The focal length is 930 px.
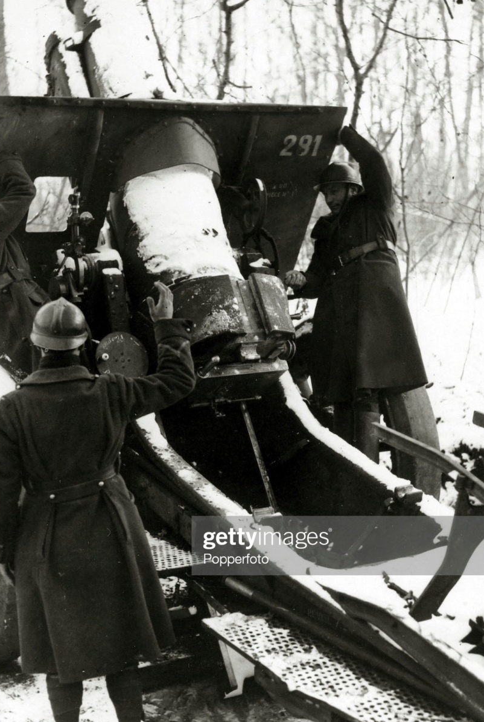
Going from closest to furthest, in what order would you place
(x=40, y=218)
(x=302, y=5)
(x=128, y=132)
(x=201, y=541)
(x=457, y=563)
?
1. (x=457, y=563)
2. (x=201, y=541)
3. (x=128, y=132)
4. (x=302, y=5)
5. (x=40, y=218)

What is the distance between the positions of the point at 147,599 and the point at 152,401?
0.66 meters

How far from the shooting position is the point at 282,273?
17.5 feet

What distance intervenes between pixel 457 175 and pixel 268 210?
992 cm

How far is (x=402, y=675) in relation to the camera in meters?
2.65

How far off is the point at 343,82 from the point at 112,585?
686 centimetres

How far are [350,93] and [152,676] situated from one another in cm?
741

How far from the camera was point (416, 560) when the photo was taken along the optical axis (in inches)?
136

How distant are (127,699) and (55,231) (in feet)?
8.60

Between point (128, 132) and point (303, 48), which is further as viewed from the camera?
point (303, 48)

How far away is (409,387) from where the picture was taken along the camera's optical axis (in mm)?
4704

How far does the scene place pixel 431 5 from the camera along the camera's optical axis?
789 cm

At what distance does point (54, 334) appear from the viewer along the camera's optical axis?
2.98 metres

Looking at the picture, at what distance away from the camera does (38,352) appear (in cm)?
396

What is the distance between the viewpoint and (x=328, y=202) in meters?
4.89

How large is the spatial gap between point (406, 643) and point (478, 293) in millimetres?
9625

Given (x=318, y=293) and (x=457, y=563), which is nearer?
(x=457, y=563)

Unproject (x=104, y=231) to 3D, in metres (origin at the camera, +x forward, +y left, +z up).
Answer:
(4.36, 0.64, 0.60)

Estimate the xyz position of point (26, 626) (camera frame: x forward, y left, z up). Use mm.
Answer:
(2949, 689, -851)

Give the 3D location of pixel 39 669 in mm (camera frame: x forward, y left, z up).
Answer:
(2942, 648, -986)

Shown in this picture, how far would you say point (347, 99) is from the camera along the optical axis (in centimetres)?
966

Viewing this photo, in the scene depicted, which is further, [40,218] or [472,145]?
[472,145]

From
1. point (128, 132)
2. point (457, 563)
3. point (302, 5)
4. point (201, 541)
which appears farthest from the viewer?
point (302, 5)
